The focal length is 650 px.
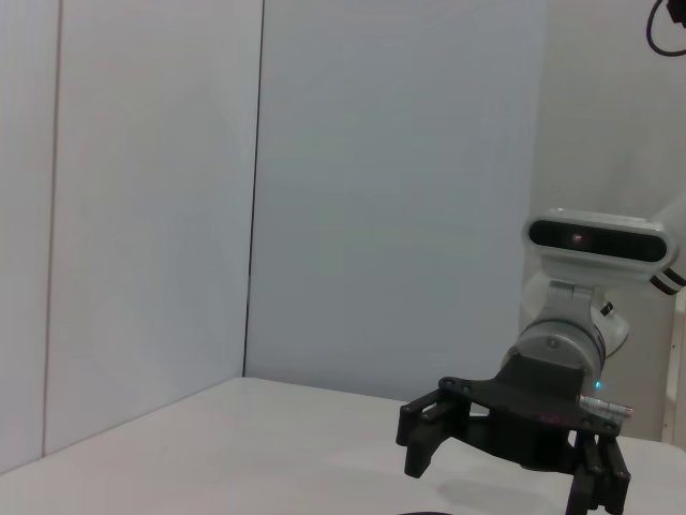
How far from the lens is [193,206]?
787 millimetres

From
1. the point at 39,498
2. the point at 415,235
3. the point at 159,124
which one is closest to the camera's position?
the point at 39,498

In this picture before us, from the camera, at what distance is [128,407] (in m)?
0.710

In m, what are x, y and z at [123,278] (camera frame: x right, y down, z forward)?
(-0.221, 0.019, 0.686)

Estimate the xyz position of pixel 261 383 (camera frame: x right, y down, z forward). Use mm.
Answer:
(-104, 172, 910)

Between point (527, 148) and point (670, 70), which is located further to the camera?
point (670, 70)

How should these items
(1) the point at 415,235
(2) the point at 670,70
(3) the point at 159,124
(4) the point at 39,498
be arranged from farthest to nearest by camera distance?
(2) the point at 670,70, (1) the point at 415,235, (3) the point at 159,124, (4) the point at 39,498

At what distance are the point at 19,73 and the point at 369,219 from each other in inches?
18.56

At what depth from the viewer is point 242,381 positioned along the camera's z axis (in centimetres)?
90.8

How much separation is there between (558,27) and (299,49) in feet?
2.836

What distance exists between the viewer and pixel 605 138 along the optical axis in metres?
1.522

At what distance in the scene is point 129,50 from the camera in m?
0.659

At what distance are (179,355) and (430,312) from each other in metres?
0.330

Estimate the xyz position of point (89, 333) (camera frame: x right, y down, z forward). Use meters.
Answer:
(-0.242, 0.072, 0.647)

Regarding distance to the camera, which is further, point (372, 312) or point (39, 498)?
point (372, 312)

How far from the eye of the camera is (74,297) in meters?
0.624

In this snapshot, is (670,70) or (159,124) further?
(670,70)

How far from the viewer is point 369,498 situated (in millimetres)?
585

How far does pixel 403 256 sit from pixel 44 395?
470mm

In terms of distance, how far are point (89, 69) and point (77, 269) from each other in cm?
18.7

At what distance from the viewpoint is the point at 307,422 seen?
76.7cm

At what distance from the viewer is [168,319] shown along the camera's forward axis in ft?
2.502

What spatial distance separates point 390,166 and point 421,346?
24.5 cm
